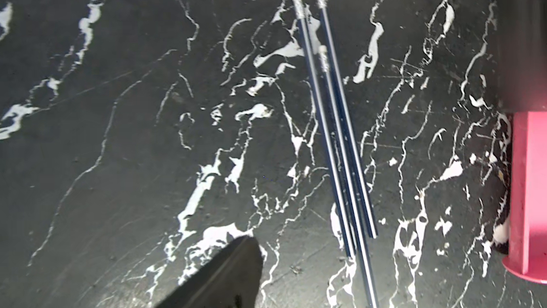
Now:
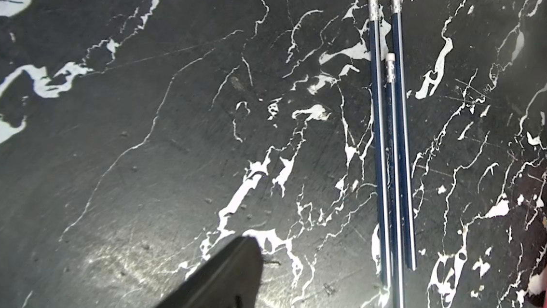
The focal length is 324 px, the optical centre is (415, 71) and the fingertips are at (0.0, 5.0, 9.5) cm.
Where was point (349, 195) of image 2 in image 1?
[302, 181]
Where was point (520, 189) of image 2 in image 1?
[471, 149]
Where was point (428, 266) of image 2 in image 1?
[390, 233]
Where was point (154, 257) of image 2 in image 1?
[121, 265]
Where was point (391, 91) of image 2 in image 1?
[328, 80]
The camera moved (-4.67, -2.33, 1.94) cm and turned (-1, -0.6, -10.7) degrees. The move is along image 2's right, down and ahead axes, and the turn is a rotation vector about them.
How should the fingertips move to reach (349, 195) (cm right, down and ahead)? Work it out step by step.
Same point in image 1: (302, 181)
Lens distortion: small
Corrected for the turn = (302, 181) rotated by (1, 0.6, 10.7) degrees = (289, 152)
Parallax in x = 289 - 349 = -60 px
Pixels from centre = 289 - 415 = -126 px
Depth = (focal length * move right - pixels from centre * move ahead) / parallax = (324 * (-4.67) - (-126) * 1.94) / (-60) = (-1513.08 - (-244.44)) / (-60) = -1268.64 / (-60) = 21.1 cm
Right of the camera ≈ -4.3 cm
Down from the camera ≈ 7.6 cm
From the fingertips = (right, down, depth) - fingertips = (-4.3, 7.6, 21.1) - (0.0, 5.0, 9.5) = (-4.3, 2.6, 11.6) cm
Would the fingertips close on that exact spot? no
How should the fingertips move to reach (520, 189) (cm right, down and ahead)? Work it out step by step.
Same point in image 1: (471, 149)
Lens distortion: small
Corrected for the turn = (471, 149) rotated by (1, 0.6, 10.7) degrees = (459, 153)
Parallax in x = 459 - 520 = -61 px
Pixels from centre = 459 - 415 = 44 px
Depth = (focal length * move right - pixels from centre * move ahead) / parallax = (324 * (-4.67) - 44 * 1.94) / (-61) = (-1513.08 - 85.36) / (-61) = -1598.44 / (-61) = 26.2 cm
Right of the camera ≈ 8.5 cm
Down from the camera ≈ 8.9 cm
From the fingertips = (right, down, depth) - fingertips = (8.5, 8.9, 26.2) - (0.0, 5.0, 9.5) = (8.5, 3.9, 16.7) cm
Would the fingertips close on that exact spot? no
